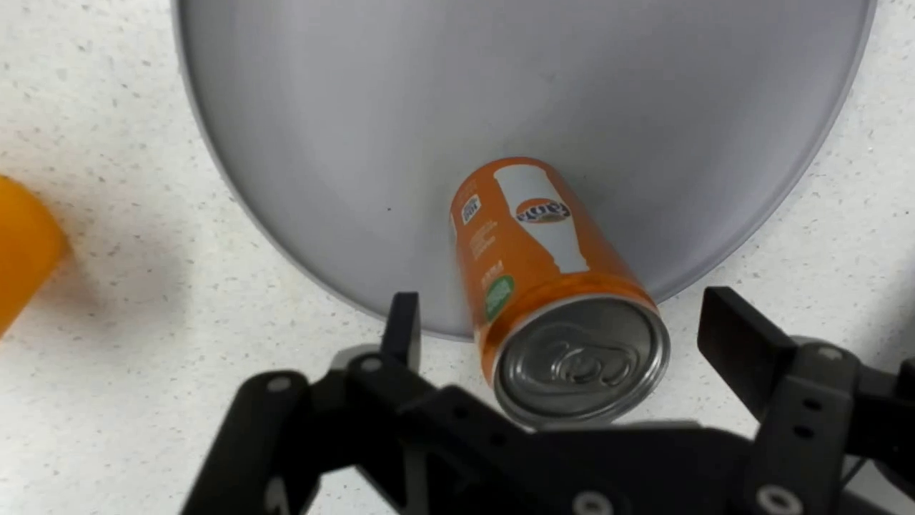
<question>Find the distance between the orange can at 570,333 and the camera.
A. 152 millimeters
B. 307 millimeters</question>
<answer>A. 152 millimeters</answer>
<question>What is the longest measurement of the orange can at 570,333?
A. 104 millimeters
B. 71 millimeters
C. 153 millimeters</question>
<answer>A. 104 millimeters</answer>
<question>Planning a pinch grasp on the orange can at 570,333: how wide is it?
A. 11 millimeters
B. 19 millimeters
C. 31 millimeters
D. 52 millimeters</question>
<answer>D. 52 millimeters</answer>
